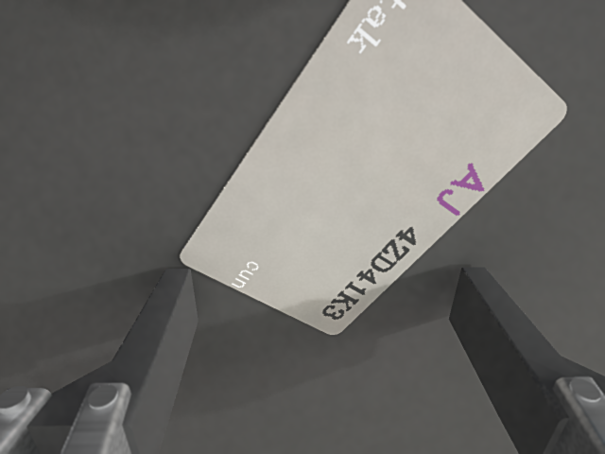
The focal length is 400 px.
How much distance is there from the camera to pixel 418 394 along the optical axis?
142 mm

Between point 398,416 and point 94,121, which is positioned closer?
point 94,121

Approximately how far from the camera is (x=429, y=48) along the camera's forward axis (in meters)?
0.080

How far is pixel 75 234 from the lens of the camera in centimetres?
10.1

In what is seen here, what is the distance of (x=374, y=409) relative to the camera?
0.145 metres

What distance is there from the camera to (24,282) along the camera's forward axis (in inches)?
4.26

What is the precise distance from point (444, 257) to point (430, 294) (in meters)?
0.014

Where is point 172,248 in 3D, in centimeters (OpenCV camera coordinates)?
(-3.4, 0.6, 10.4)

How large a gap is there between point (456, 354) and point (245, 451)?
91 millimetres

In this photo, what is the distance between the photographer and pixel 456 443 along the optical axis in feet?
0.525

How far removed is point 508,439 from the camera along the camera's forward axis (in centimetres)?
16.0

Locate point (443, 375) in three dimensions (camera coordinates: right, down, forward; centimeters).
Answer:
(4.9, 5.1, 13.7)

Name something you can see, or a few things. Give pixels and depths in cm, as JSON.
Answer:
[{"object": "card", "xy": [371, 158], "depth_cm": 9.2}]

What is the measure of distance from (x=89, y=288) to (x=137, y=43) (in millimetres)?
67

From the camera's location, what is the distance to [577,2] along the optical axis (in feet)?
0.255

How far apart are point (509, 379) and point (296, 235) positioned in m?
0.058
